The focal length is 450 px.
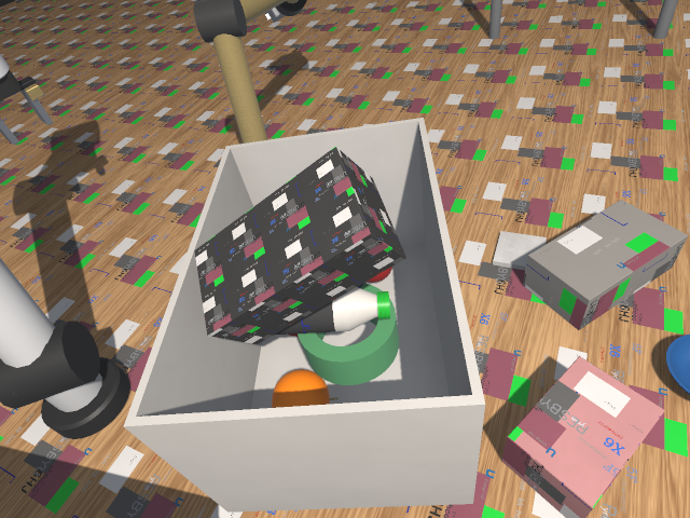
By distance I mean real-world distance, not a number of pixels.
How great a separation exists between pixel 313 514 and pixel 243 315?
0.781 ft

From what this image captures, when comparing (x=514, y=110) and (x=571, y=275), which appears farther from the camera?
(x=514, y=110)

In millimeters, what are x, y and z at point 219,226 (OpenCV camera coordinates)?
(-148, -39, 526)

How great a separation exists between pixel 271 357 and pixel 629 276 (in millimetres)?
464

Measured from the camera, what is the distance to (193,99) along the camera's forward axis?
4.118ft

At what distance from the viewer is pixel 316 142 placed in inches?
22.83

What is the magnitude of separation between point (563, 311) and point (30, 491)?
0.69 meters

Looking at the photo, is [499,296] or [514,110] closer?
[499,296]

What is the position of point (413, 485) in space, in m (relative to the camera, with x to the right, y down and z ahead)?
(0.063, 0.209, 0.413)

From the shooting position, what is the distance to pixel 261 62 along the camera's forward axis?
4.478 feet

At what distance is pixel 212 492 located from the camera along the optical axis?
17.22 inches

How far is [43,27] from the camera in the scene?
6.974ft

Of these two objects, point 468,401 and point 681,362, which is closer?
point 468,401

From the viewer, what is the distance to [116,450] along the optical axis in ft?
1.83

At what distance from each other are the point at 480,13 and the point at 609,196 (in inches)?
35.04

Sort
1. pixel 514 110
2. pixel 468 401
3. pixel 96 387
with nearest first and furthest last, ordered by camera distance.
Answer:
pixel 468 401 → pixel 96 387 → pixel 514 110

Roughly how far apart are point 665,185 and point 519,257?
29.1 centimetres

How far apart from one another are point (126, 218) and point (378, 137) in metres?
0.59

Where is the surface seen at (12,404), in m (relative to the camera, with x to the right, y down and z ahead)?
(-0.381, 0.166, 0.512)

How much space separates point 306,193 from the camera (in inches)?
15.26

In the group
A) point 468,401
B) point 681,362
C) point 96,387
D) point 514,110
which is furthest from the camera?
point 514,110

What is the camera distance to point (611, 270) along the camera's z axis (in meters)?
0.54

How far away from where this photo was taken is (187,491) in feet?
1.67
